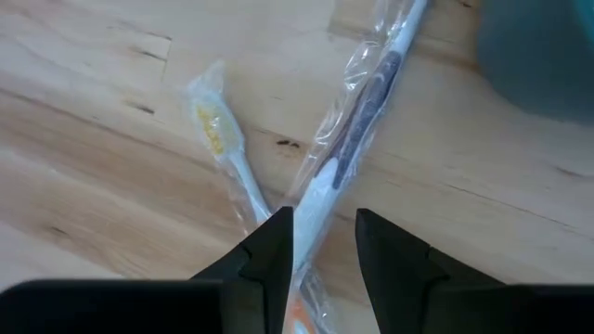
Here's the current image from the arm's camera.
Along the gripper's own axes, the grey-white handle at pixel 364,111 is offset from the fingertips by 1.8 centimetres right, 3.2 centimetres up and 3.7 centimetres forward.
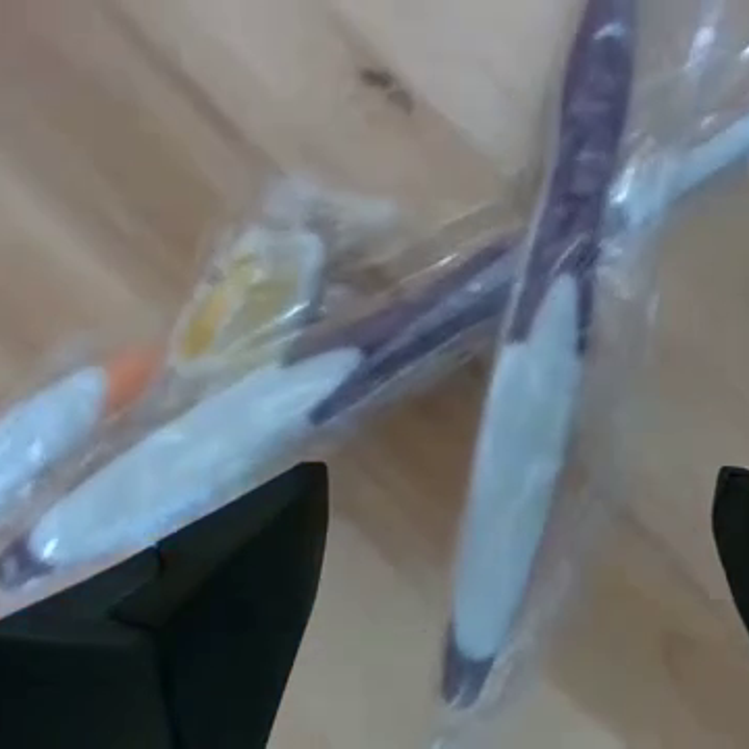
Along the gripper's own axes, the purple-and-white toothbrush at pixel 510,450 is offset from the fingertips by 0.2 centimetres left, 0.6 centimetres up and 0.2 centimetres forward.
